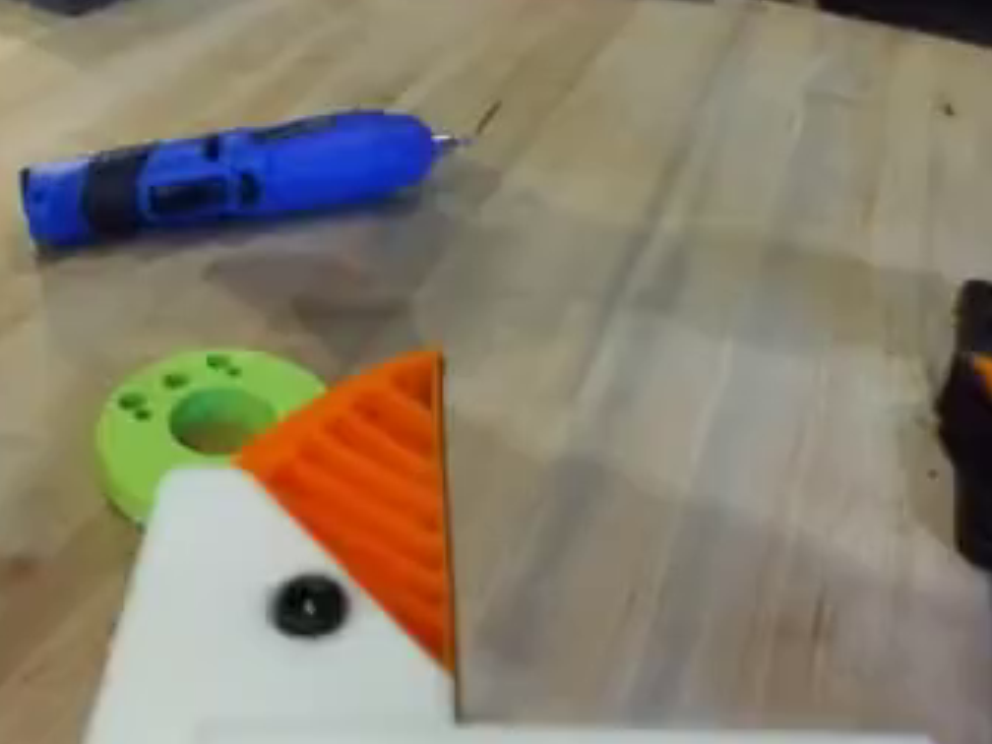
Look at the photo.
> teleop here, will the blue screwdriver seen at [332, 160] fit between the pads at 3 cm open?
no
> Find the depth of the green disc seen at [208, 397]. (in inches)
Seen from the camera, the green disc seen at [208, 397] lies at a depth of 16.0 in.
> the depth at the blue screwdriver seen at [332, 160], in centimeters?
The blue screwdriver seen at [332, 160] has a depth from the camera of 52.5 cm.
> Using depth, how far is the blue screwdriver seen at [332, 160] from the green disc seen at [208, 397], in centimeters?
A straight line from the blue screwdriver seen at [332, 160] to the green disc seen at [208, 397] would be 16.6 cm long.
